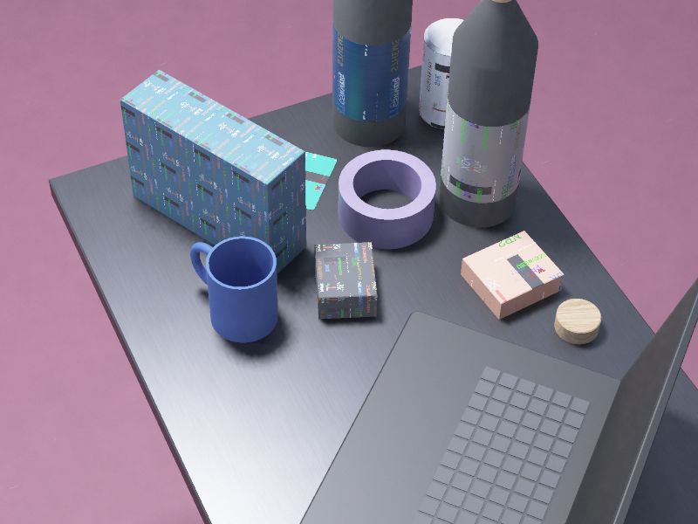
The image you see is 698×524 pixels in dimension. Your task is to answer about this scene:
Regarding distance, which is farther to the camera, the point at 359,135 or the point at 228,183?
the point at 359,135

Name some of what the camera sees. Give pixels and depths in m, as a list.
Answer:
- box (511, 274): 1.580 m
- cylinder (578, 321): 1.548 m

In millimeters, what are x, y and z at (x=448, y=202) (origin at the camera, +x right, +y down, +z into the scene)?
(112, -67, 1657)

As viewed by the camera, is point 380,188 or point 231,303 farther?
point 380,188

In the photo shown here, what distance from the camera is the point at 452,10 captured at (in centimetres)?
311.6

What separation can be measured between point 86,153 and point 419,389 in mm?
1479

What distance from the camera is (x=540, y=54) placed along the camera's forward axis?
3.026m

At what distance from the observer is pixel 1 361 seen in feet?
8.168

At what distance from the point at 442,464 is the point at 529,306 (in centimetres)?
23.3

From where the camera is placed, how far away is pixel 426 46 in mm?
1691

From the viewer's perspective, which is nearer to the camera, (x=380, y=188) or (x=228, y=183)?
(x=228, y=183)

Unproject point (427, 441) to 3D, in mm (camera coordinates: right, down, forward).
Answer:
(78, 176, 1456)

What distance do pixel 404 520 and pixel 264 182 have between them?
366 millimetres

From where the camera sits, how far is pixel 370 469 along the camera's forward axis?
1434mm

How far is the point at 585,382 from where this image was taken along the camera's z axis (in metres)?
1.507

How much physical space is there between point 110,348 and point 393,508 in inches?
47.13

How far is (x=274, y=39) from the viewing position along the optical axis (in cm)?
304.5

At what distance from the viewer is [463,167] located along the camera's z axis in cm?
160.0
